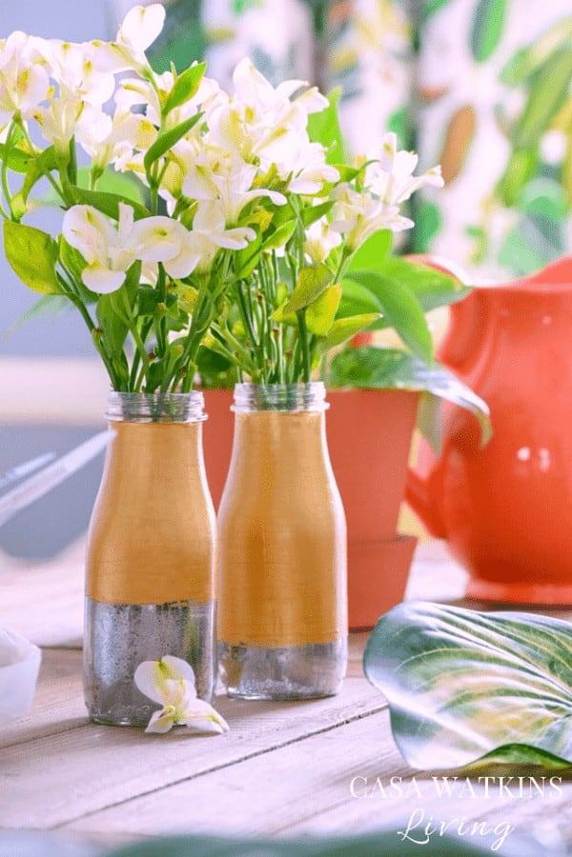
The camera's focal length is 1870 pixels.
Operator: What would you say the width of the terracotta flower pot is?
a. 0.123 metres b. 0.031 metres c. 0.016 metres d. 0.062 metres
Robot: a
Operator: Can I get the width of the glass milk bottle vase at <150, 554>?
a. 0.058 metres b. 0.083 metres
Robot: a
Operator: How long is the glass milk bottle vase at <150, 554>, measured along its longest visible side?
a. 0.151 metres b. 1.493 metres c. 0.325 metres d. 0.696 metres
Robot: a
